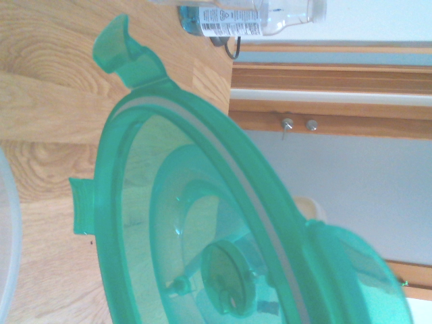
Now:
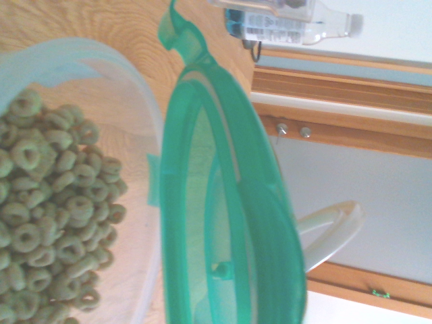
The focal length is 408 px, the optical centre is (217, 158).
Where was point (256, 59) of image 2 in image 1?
[234, 56]
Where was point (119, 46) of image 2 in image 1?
[7, 57]
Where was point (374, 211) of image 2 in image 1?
[391, 201]
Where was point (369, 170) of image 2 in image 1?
[382, 158]
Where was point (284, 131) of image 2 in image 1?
[290, 126]
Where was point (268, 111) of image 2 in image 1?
[272, 107]
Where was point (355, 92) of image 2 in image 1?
[359, 79]
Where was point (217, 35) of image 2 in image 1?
[169, 34]
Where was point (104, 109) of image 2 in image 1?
out of view
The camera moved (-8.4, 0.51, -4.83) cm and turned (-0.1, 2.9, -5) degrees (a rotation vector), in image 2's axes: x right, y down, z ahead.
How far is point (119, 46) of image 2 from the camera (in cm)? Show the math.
Same point in image 1: (7, 57)
Lens distortion: small
Corrected for the turn = (7, 57) rotated by (0.1, -2.9, 5) degrees = (-10, 34)
Shift in x = -10 - 119 = -129 px
Pixels from centre = -10 - 217 = -227 px
Depth = (focal length × move right - pixels from centre × move ahead) / shift = (408 × (-8.4) - (-227) × (-4.83)) / (-129) = (-3427.2 - 1096.41) / (-129) = -4523.61 / (-129) = 35.1 cm
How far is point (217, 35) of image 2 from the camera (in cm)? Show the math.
Same point in image 1: (169, 34)
Lens distortion: small
Corrected for the turn = (169, 34) rotated by (0.1, -2.9, 5) degrees = (159, 28)
Shift in x = 159 - 217 = -58 px
Pixels from centre = 159 - 217 = -58 px
Depth = (focal length × move right - pixels from centre × move ahead) / shift = (408 × (-8.4) - (-58) × (-4.83)) / (-58) = (-3427.2 - 280.14) / (-58) = -3707.34 / (-58) = 63.9 cm
